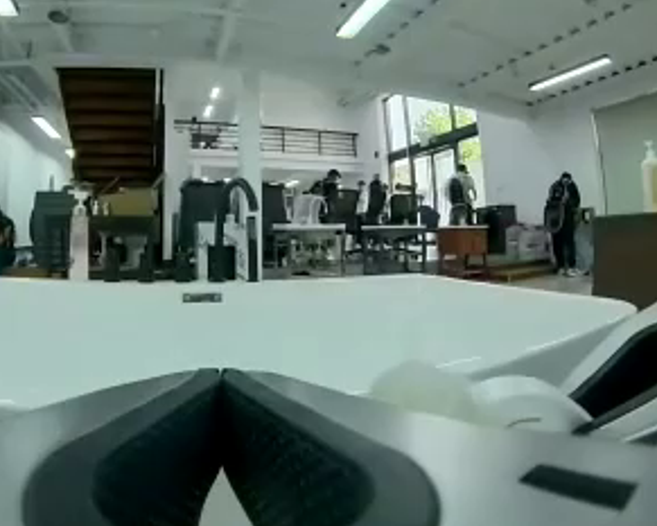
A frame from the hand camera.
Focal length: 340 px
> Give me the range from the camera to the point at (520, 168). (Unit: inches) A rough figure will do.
234 in
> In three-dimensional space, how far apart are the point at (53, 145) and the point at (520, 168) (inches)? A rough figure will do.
316 in
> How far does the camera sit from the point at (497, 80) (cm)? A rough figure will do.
460 cm
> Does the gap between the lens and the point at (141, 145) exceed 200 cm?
yes
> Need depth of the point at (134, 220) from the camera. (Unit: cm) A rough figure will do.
261 cm
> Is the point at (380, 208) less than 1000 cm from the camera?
yes
